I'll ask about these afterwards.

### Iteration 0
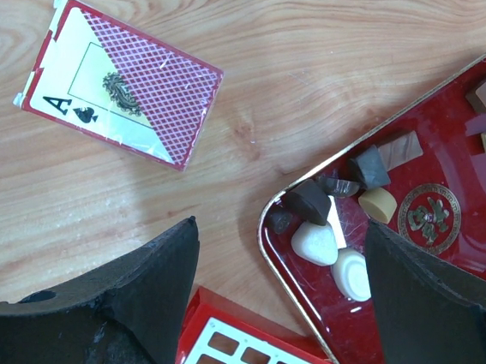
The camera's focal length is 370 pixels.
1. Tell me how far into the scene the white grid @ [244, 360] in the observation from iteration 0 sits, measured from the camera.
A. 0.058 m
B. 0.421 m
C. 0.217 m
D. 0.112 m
C
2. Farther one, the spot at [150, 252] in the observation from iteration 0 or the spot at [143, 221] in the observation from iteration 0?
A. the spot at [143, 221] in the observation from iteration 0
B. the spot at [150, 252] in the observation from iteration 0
A

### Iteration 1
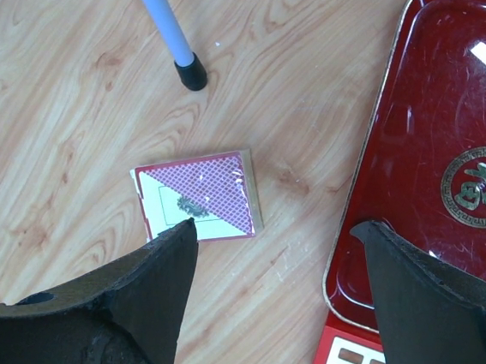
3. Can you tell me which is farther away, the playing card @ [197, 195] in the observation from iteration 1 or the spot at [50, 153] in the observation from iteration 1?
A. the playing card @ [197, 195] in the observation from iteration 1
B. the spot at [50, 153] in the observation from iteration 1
B
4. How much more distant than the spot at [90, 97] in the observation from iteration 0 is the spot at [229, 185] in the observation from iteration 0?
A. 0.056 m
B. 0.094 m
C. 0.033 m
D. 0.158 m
C
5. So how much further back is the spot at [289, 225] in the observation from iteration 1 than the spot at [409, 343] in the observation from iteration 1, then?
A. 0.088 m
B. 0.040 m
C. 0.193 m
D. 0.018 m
C
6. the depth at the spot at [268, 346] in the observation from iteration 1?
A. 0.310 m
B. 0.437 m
A
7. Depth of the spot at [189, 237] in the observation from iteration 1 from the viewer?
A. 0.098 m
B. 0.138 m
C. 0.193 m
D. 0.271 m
B
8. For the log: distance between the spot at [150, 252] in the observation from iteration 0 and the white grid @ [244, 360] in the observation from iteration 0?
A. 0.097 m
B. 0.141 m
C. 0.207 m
B
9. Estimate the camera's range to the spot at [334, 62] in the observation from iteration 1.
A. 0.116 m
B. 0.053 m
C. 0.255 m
C
